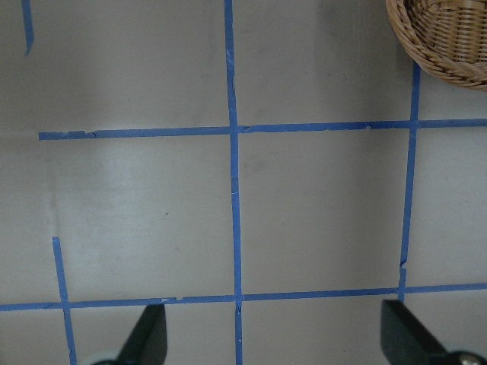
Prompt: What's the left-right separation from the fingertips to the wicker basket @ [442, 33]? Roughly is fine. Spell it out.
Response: right nine inches

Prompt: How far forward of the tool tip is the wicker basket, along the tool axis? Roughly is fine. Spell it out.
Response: eleven inches

